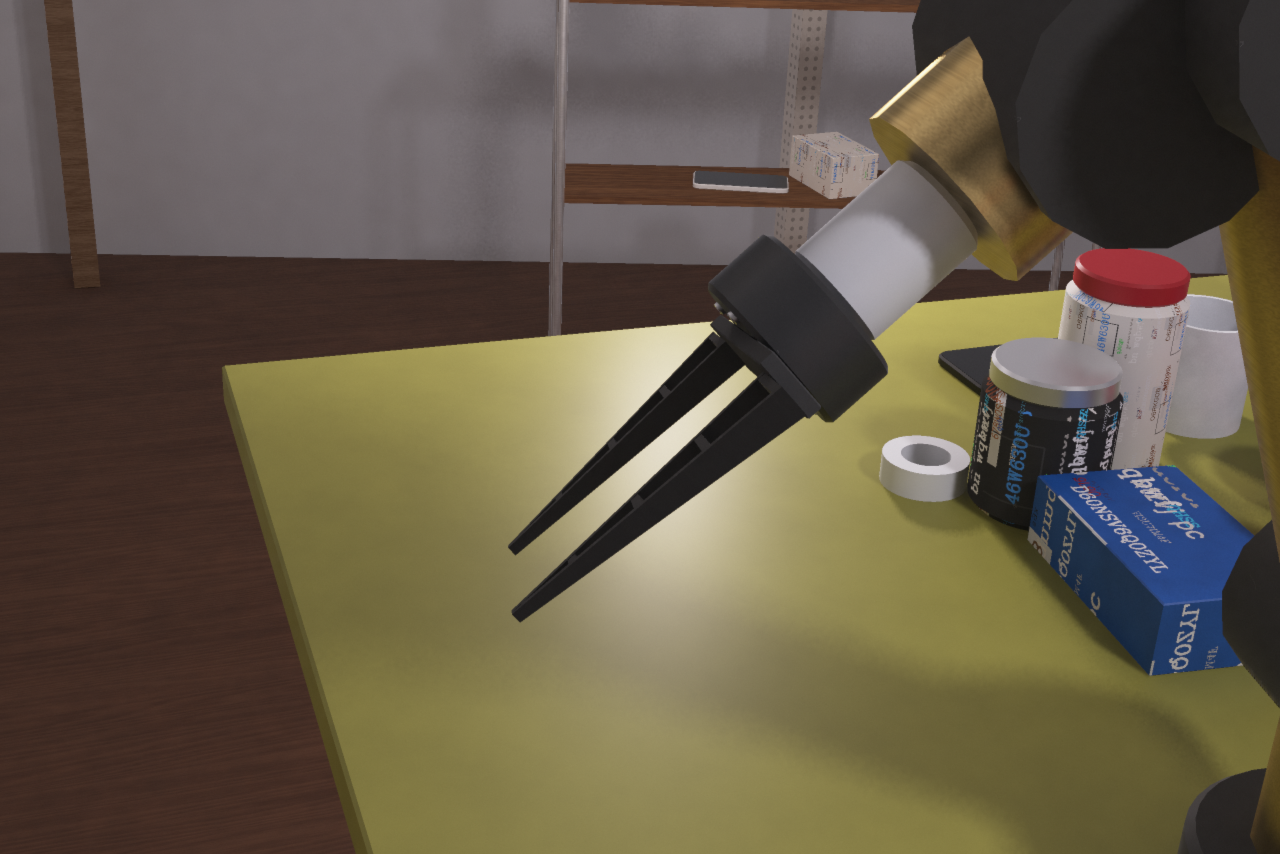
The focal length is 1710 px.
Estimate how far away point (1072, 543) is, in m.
0.974
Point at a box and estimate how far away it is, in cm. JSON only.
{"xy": [1143, 560], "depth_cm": 92.3}
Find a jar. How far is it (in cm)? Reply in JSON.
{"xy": [1041, 422], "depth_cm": 100.4}
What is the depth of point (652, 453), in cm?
111.3
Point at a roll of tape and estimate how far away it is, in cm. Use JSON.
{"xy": [924, 468], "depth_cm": 106.9}
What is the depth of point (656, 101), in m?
3.924
